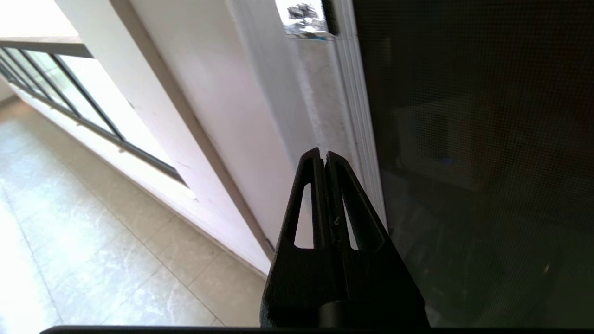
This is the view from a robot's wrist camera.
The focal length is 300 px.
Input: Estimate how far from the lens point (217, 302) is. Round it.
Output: 155 cm.
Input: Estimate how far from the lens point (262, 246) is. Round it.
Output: 119 cm.
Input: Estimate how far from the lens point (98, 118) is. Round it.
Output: 209 cm.
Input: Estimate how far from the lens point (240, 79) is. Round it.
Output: 57 cm.
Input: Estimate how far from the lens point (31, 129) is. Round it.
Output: 437 cm.
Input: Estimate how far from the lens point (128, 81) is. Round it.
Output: 91 cm.
